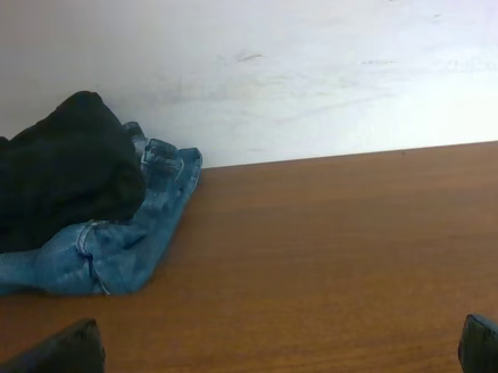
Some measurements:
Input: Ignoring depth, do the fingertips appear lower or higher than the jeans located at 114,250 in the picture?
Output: In the picture, the fingertips appear lower than the jeans located at 114,250.
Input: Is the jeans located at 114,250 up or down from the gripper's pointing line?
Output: It's down.
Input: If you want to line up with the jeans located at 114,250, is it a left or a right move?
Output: I'd say left.
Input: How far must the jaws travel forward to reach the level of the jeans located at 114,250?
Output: Still 0.225 m.
